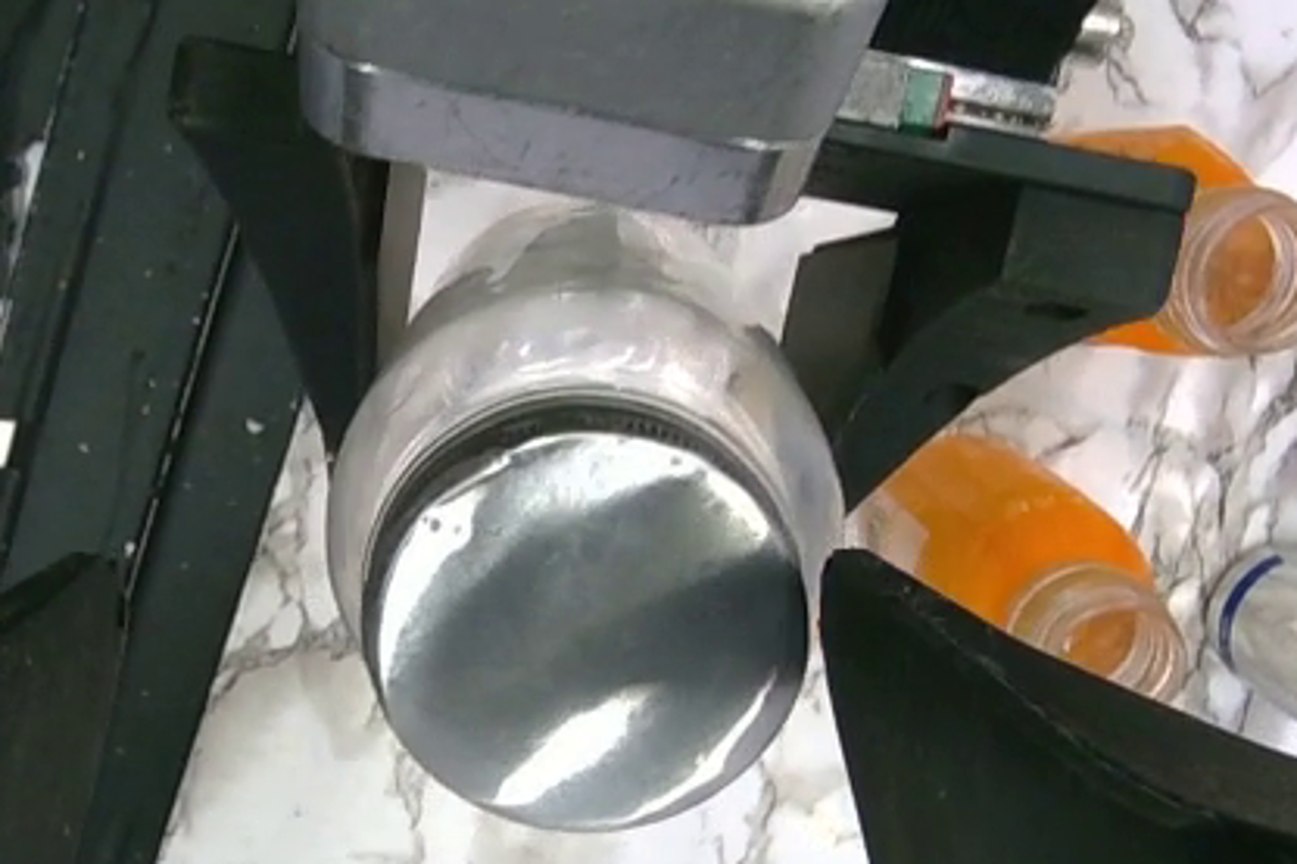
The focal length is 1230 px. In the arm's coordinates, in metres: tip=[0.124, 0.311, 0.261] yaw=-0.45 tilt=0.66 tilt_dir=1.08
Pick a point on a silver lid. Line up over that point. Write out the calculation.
Silver lid: pixel (587, 628)
Going straight down, the gripper lands at: (466, 580)
Offset right in the image: about 0.014 m
Offset up in the image: about -0.003 m
Image right, in the arm's axes = (cos(yaw), sin(yaw)) = (cos(-0.45), sin(-0.45)) = (0.900, -0.435)
Image up, in the arm's axes = (-sin(yaw), cos(yaw)) = (0.435, 0.900)
Move = offset right * image right + offset up * image up = 0.014 * (0.900, -0.435) + (-0.003) * (0.435, 0.900) = (0.011, -0.009) m
Goal = tip + move = (0.124, 0.311) + (0.011, -0.009) = (0.135, 0.302) m
Distance to move = sqrt(0.011^2 + (-0.009)^2) = 0.014 m
Lined up before the move (within 0.02 m)? 0.014 < 0.02, so yes
